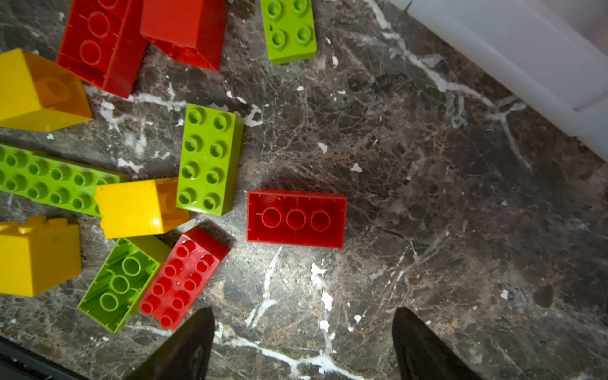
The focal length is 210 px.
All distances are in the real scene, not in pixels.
What's the spatial distance between the point at column 372, row 251 and the point at column 81, row 342? Reply in plain English.
Answer: The Euclidean distance from the point at column 372, row 251 to the point at column 81, row 342 measures 255mm.
Where along the depth axis is the upturned red brick at column 296, row 218, counting from the camera? Reply in plain English.
Answer: The estimated depth of the upturned red brick at column 296, row 218 from the camera is 142mm.
Depth to the point at column 372, row 251, please. Reply in plain English.
Answer: From the lens, the point at column 372, row 251 is about 163mm away.
How far does the point at column 82, row 293 lie from the point of view of this shot? Reply in plain English.
Answer: The camera sees the point at column 82, row 293 at a depth of 171mm.
Distance of the point at column 343, row 47 from camera < 80mm? Write 1 for yes and 0 for no.
Answer: 0
How far does the point at column 405, row 140 lie from the point of view of this shot? Reply in plain English.
Answer: The z-distance from the camera to the point at column 405, row 140 is 154mm.
Along the viewing direction, how far away is the point at column 81, row 342? Reply in plain English.
Answer: The point at column 81, row 342 sits 176mm from the camera.
